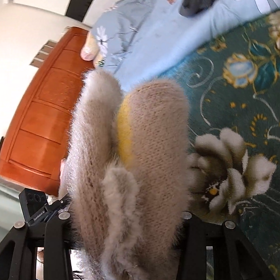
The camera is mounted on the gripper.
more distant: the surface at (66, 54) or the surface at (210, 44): the surface at (66, 54)
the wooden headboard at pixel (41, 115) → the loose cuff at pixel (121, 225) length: 1.264 m
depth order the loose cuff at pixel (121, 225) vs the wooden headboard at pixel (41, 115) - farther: the wooden headboard
